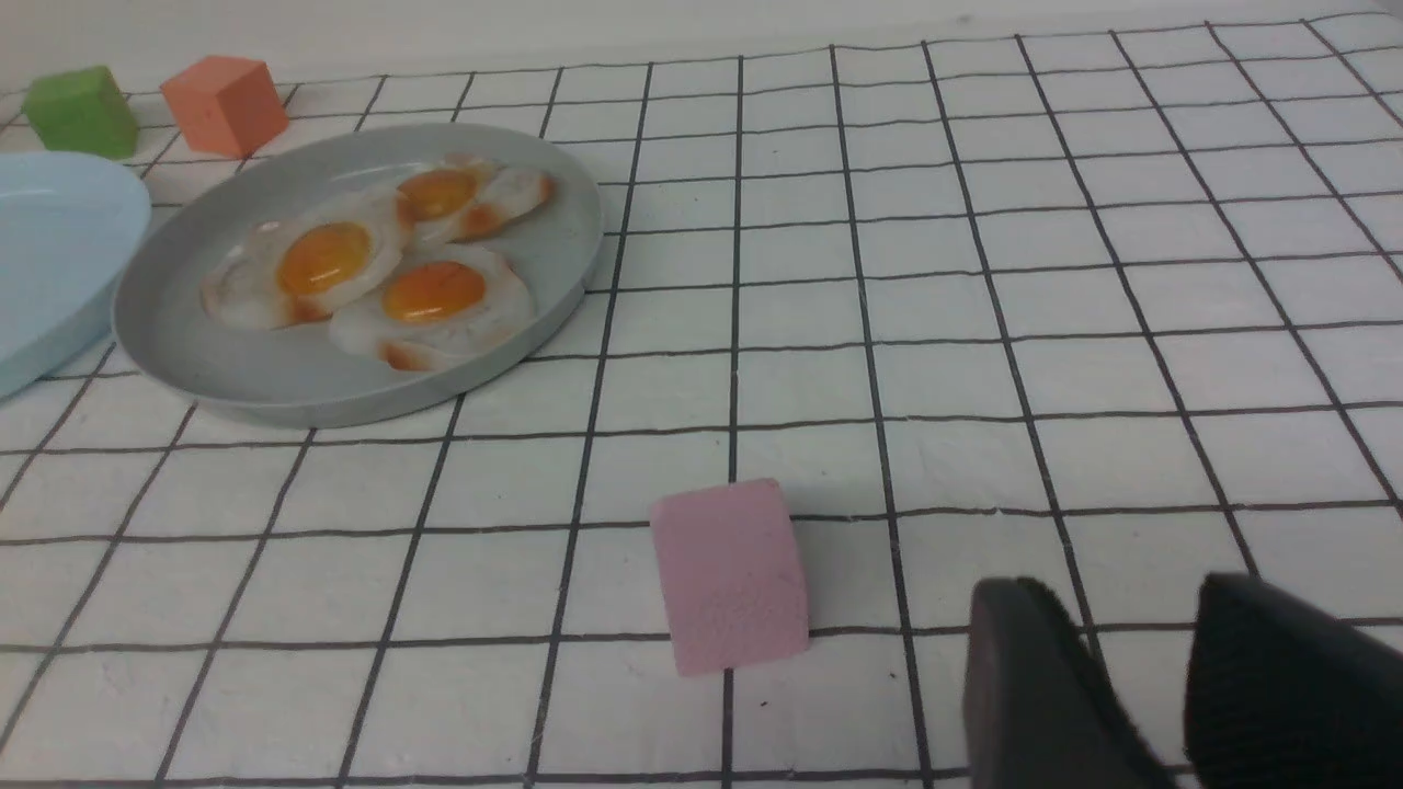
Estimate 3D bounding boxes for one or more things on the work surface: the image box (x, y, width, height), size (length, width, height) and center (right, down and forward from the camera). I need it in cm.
pink block: [650, 479, 159, 197]; [3.4, 3.2, 3.8]; [0.7, 4.9, 25.7] cm

